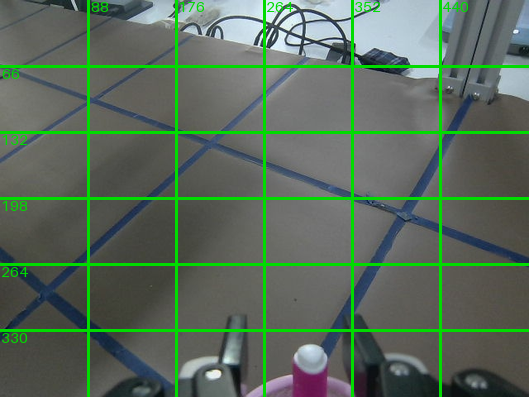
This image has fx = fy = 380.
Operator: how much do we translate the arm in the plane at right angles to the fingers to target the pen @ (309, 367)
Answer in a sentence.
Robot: The planar move that aligns the end effector with the pen @ (309, 367) is 0.7 cm right and 1.4 cm down.
